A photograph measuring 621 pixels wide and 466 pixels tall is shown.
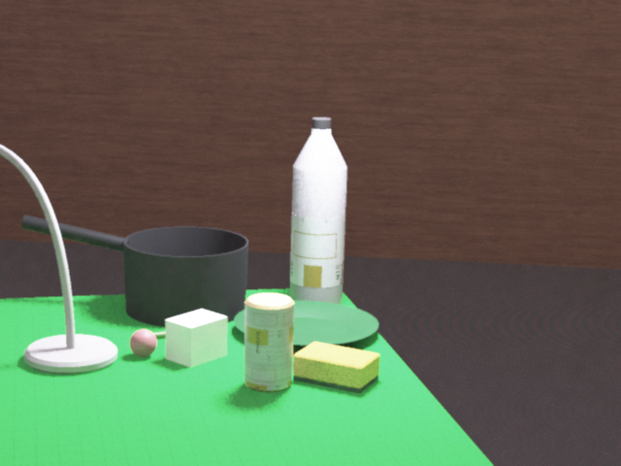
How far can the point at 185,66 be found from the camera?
5.05m

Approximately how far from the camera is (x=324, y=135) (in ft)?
6.53

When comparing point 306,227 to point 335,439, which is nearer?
point 335,439

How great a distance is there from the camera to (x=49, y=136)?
515.8cm

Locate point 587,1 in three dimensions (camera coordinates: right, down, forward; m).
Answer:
(1.090, -0.911, 4.877)

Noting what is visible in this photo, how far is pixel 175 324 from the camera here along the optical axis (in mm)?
1760

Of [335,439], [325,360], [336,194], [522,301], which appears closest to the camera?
[335,439]

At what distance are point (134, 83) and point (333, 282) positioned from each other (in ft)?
10.57

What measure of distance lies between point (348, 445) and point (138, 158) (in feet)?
12.37

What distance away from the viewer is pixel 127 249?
1.94 meters

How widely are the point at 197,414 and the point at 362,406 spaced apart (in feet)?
0.71

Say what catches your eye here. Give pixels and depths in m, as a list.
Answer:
- can (268,342): 1.646 m
- bottle (318,218): 1.993 m

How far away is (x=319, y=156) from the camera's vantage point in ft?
6.50

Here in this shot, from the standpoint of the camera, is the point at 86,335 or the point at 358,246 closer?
the point at 86,335

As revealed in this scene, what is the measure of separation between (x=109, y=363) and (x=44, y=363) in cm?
9.0

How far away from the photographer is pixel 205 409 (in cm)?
160.3

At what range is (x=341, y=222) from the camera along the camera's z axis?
6.609ft

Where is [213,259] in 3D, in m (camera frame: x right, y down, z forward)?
(-0.149, 0.041, 1.909)
